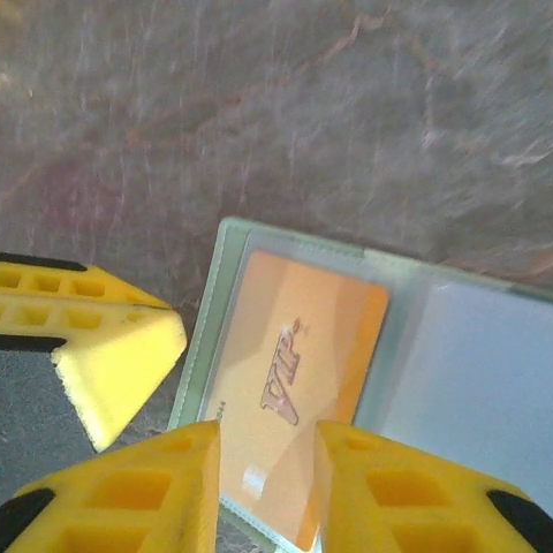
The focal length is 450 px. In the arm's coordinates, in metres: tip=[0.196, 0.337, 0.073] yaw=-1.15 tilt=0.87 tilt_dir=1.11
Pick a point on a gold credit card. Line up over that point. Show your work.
Gold credit card: pixel (297, 346)
Spot straight below the gripper: (374, 414)
Gap right in the picture ≈ -0.026 m
Gap up in the picture ≈ 0.020 m
Picture right, in the arm's axes = (cos(yaw), sin(yaw)) = (cos(-1.15), sin(-1.15)) = (0.408, -0.913)
Picture up, in the arm's axes = (-sin(yaw), cos(yaw)) = (0.913, 0.408)
Move = gap right · picture right + gap up · picture up = -0.026 · (0.408, -0.913) + 0.020 · (0.913, 0.408) = (0.008, 0.032) m
Target = tip + move = (0.196, 0.337) + (0.008, 0.032) = (0.204, 0.369) m
Distance to move = √(0.008² + 0.032²) = 0.033 m
Lined up before moving (within 0.02 m)? 0.033 ≥ 0.02, so no
